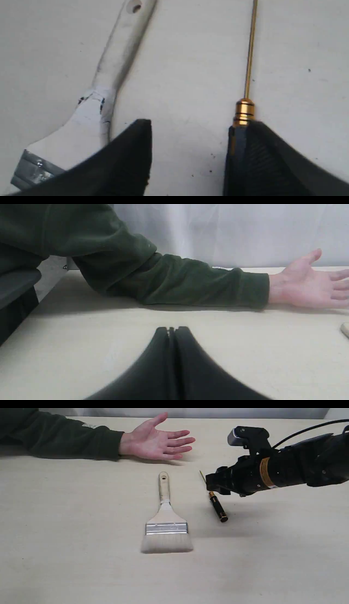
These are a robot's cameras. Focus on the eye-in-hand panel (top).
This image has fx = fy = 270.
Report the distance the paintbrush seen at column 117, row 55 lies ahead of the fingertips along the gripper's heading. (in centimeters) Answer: 11 cm
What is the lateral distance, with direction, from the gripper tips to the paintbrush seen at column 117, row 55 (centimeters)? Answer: left: 7 cm
